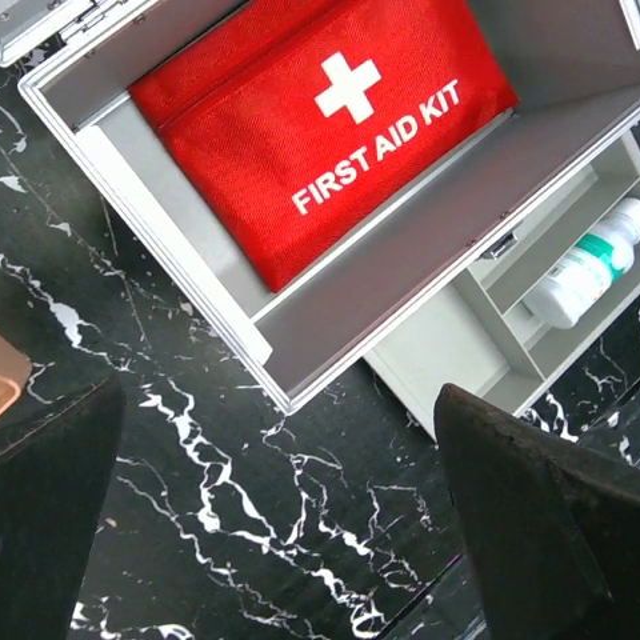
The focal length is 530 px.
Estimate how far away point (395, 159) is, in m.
0.297
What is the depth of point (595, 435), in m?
0.445
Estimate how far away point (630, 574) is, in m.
0.064
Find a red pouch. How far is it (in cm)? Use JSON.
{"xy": [308, 107], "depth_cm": 28.0}
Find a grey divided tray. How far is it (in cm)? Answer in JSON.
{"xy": [471, 339], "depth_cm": 38.3}
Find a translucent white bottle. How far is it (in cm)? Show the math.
Pixel: (602, 256)
Edges: (576, 244), (613, 281)
Apparent size = sqrt((613 - 576)^2 + (281 - 244)^2) = 52 px
Actual size ≈ 3.5 cm
Depth = focal length * actual size / apparent size = 530 * 3.5 / 52 = 35.7 cm
